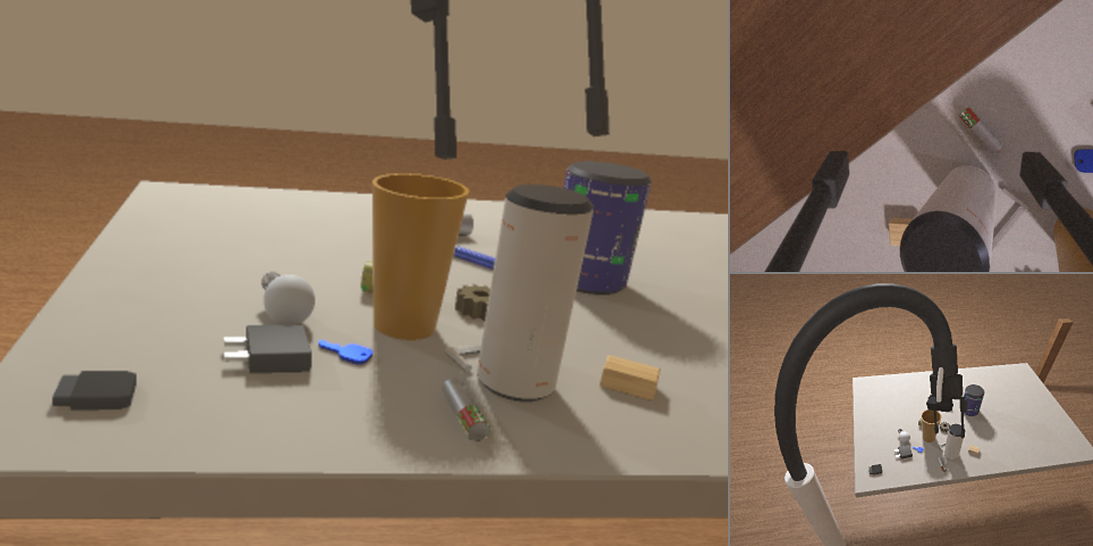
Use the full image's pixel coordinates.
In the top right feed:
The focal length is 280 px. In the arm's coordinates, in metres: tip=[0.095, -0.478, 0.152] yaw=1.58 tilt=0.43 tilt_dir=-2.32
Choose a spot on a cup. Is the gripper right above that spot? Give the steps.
Cup: at (1079, 262)
Going straight down, the gripper lands at: (974, 129)
Error right in the image ≈ 0.072 m
Error up in the image ≈ -0.071 m
Image right, in the arm's axes = (cos(yaw), sin(yaw)) = (cos(1.58), sin(1.58)) = (-0.009, 1.000)
Image up, in the arm's axes = (-sin(yaw), cos(yaw)) = (-1.000, -0.009)
Move = error right × image right + error up × image up = 0.072 × (-0.009, 1.000) + (-0.071) × (-1.000, -0.009) = (0.070, 0.073) m
Goal = tip + move = (0.095, -0.478) + (0.070, 0.073) = (0.165, -0.405) m
Distance to move = √(0.070² + 0.073²) = 0.101 m
Lined up (within 0.02 m)? 0.101 ≥ 0.02, so no
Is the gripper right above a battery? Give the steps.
Battery: at (981, 131)
Going straight down, the gripper lands at: (974, 129)
Error right in the image ≈ 0.007 m
Error up in the image ≈ -0.001 m
Image right, in the arm's axes = (cos(yaw), sin(yaw)) = (cos(1.58), sin(1.58)) = (-0.009, 1.000)
Image up, in the arm's axes = (-sin(yaw), cos(yaw)) = (-1.000, -0.009)
Move = error right × image right + error up × image up = 0.007 × (-0.009, 1.000) + (-0.001) × (-1.000, -0.009) = (0.001, 0.007) m
Goal = tip + move = (0.095, -0.478) + (0.001, 0.007) = (0.096, -0.471) m
Distance to move = √(0.001² + 0.007²) = 0.007 m
Lined up (within 0.02 m)? 0.007 < 0.02, so yes
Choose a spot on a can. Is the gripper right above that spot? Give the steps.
Can: at (953, 228)
Going straight down, the gripper lands at: (974, 129)
Error right in the image ≈ 0.002 m
Error up in the image ≈ -0.044 m
Image right, in the arm's axes = (cos(yaw), sin(yaw)) = (cos(1.58), sin(1.58)) = (-0.009, 1.000)
Image up, in the arm's axes = (-sin(yaw), cos(yaw)) = (-1.000, -0.009)
Move = error right × image right + error up × image up = 0.002 × (-0.009, 1.000) + (-0.044) × (-1.000, -0.009) = (0.044, 0.002) m
Goal = tip + move = (0.095, -0.478) + (0.044, 0.002) = (0.139, -0.476) m
Distance to move = √(0.044² + 0.002²) = 0.044 m
Lined up (within 0.02 m)? 0.044 ≥ 0.02, so no
